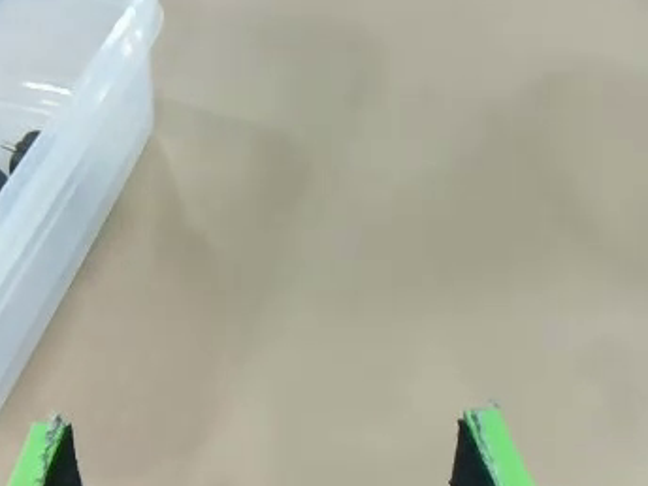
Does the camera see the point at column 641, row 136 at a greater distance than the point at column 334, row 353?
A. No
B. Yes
B

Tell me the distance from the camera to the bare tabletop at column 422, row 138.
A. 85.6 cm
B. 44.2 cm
B

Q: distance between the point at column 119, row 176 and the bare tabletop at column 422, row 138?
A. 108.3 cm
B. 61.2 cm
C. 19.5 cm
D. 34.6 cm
C

